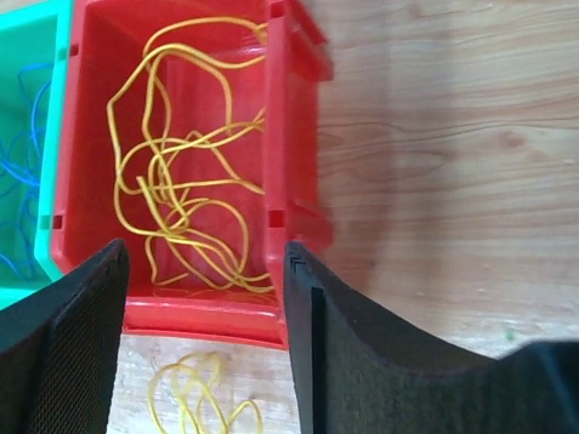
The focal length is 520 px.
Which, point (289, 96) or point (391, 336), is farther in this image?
point (289, 96)

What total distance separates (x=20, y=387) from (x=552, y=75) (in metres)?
0.256

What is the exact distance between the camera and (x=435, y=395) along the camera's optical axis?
48 millimetres

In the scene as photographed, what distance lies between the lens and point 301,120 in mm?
254

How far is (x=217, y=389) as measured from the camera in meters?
0.289

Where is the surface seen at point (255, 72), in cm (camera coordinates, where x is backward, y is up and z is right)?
(-30.1, 8.5, -2.0)

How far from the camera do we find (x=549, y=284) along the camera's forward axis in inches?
9.53

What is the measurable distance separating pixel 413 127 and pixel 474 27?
0.057 meters

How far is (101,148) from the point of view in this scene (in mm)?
264

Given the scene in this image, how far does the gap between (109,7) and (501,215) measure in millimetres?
217

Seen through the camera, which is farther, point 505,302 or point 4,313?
point 505,302

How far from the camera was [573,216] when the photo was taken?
24.2cm

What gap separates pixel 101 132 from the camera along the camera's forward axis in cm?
26.4

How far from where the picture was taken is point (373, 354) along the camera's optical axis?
0.072 m

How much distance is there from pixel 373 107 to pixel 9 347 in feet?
0.774

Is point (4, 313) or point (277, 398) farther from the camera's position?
point (277, 398)

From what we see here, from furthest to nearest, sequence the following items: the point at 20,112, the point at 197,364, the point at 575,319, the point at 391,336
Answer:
1. the point at 20,112
2. the point at 197,364
3. the point at 575,319
4. the point at 391,336

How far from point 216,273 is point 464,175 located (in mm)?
139

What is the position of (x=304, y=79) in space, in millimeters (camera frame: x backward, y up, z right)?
(-256, 68, 7)

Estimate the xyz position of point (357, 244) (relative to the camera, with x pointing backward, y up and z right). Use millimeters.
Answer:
(-272, -13, 33)

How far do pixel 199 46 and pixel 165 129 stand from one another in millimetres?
54

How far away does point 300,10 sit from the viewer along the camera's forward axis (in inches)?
8.83

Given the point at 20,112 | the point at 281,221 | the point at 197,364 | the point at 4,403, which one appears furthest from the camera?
the point at 20,112
